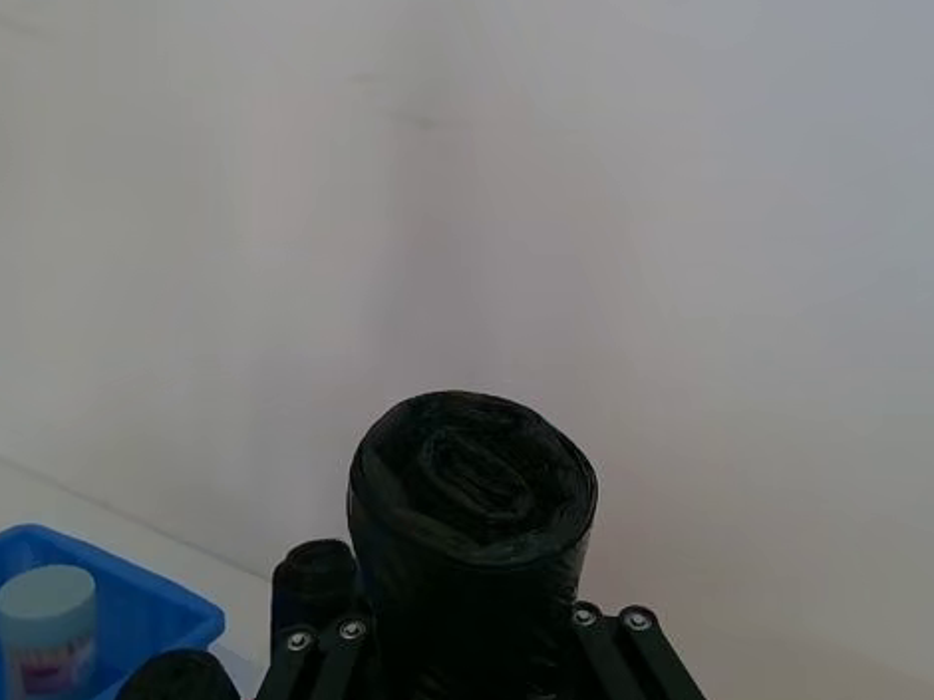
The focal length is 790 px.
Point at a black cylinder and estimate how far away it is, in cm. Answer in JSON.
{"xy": [471, 494], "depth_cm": 12.1}
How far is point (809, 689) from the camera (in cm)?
41.9
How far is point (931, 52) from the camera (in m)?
0.340
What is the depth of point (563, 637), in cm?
12.7
